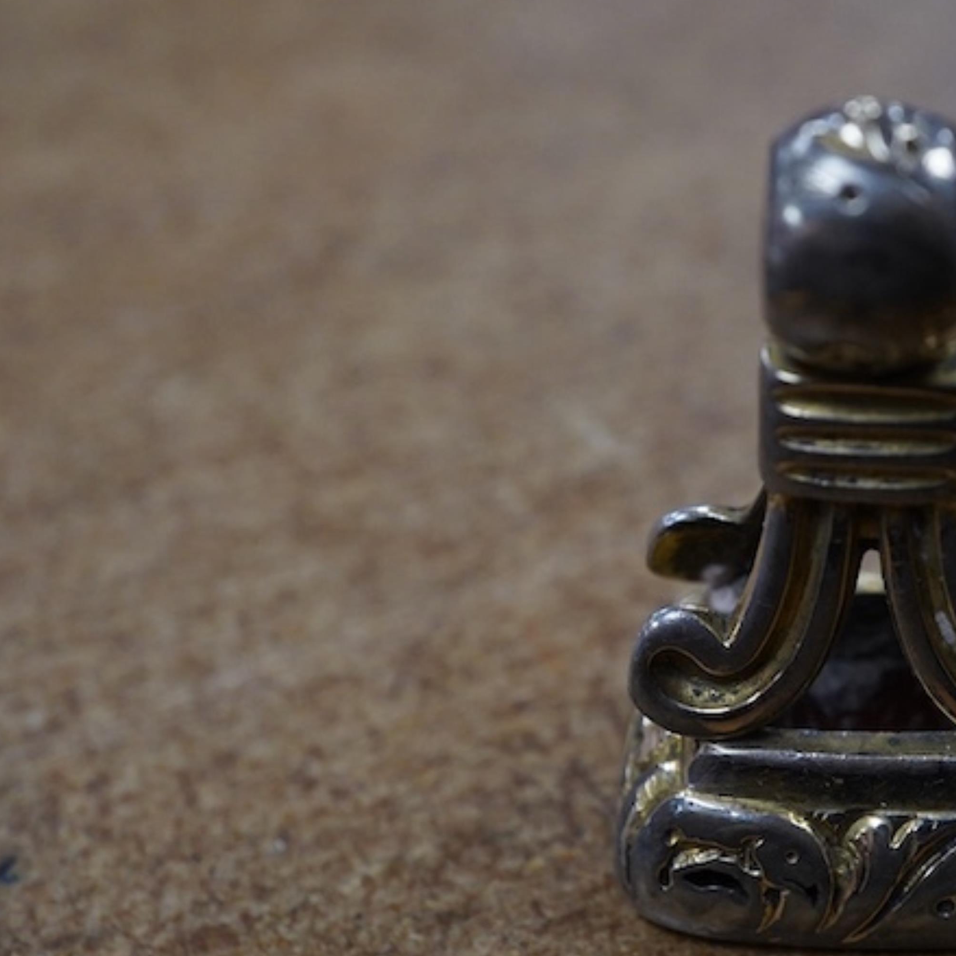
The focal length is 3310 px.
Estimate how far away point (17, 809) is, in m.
0.133
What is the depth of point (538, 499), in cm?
15.2
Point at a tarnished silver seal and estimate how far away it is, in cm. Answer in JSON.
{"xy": [853, 656], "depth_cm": 12.9}
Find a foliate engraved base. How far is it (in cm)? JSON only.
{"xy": [861, 838], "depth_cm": 12.3}
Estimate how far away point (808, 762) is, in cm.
12.3
